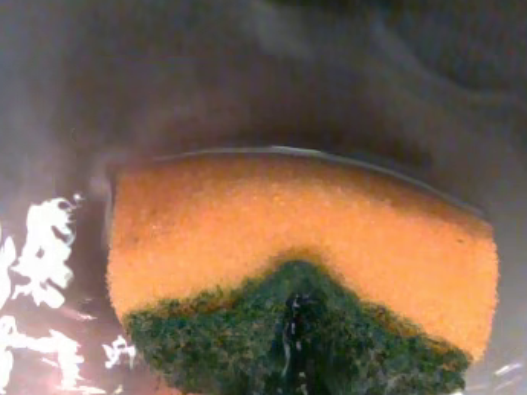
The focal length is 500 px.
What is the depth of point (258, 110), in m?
0.079
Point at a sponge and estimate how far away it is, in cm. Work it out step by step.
Pixel: (246, 231)
Opposite edges: (110, 252), (492, 315)
Size in pixels = sqrt((492 - 110)^2 + (315 - 252)^2) = 387 px
Physical size: about 5.8 cm
Distance = focal length * physical size / size in pixels = 500 * 5.8 / 387 = 7.5 cm
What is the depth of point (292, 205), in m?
0.071
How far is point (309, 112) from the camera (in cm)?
7.9
